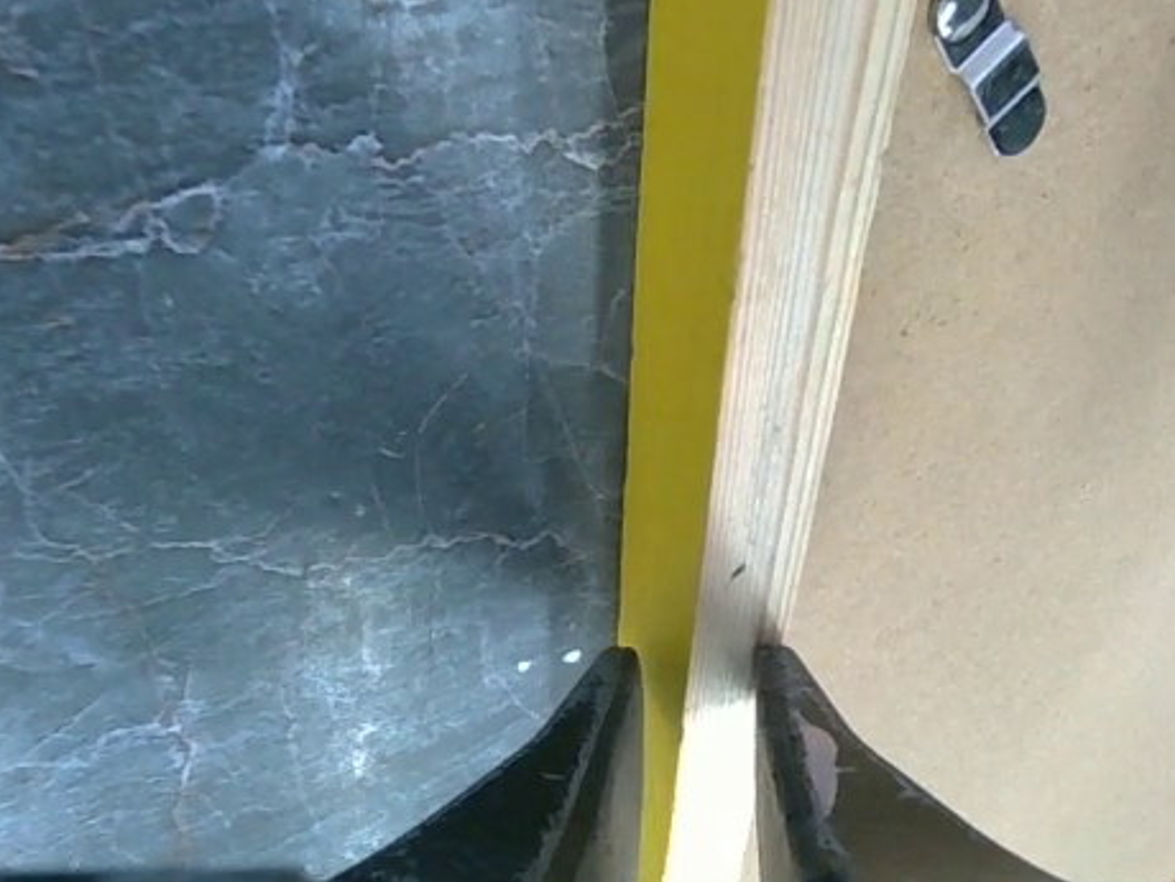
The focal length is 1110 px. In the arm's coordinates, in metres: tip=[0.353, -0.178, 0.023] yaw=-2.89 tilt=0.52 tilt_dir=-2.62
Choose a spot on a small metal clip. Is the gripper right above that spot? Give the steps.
Small metal clip: pixel (989, 57)
Where the gripper would land: (695, 665)
Offset right in the image ≈ 0.042 m
Offset up in the image ≈ 0.071 m
Image right, in the arm's axes = (cos(yaw), sin(yaw)) = (cos(-2.89), sin(-2.89)) = (-0.969, -0.249)
Image up, in the arm's axes = (-sin(yaw), cos(yaw)) = (0.249, -0.969)
Move = offset right × image right + offset up × image up = 0.042 × (-0.969, -0.249) + 0.071 × (0.249, -0.969) = (-0.023, -0.079) m
Target = tip + move = (0.353, -0.178) + (-0.023, -0.079) = (0.330, -0.257) m
Length of the move = √((-0.023)² + (-0.079)²) = 0.082 m
Lined up (within 0.02 m)? 0.082 ≥ 0.02, so no
